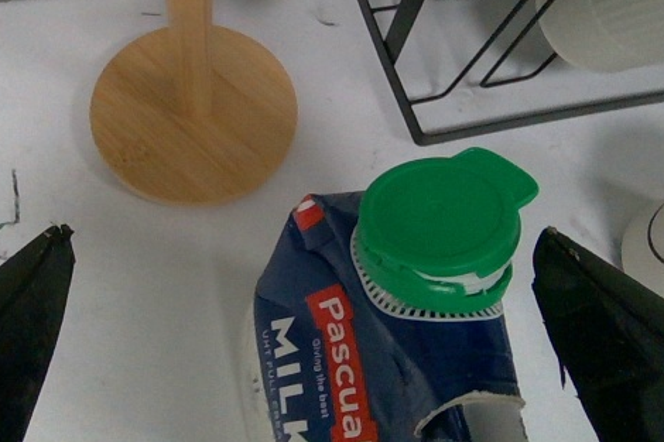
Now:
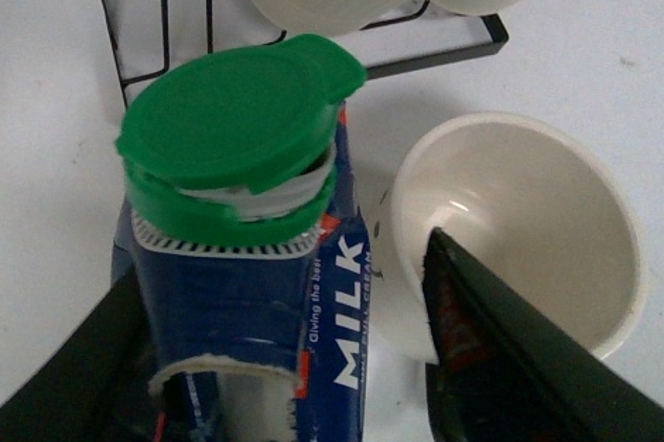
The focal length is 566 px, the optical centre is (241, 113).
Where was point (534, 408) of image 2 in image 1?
on the gripper
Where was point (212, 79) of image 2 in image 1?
moved
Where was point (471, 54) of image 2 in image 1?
out of view
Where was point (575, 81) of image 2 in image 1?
out of view
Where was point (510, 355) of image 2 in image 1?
on the gripper
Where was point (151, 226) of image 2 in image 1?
on the gripper
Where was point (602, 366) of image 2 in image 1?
on the gripper
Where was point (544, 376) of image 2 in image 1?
on the gripper
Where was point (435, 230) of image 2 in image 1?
on the gripper
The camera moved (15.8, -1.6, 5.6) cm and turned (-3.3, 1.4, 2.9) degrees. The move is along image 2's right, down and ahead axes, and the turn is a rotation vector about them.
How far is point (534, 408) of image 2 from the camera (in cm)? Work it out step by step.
Match in image 1: it moves with the camera, so can't triangulate
Estimated depth ≈ 6.7 cm
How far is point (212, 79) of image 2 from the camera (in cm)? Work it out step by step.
Match in image 1: it moved, so can't triangulate
Estimated depth ≈ 7.9 cm
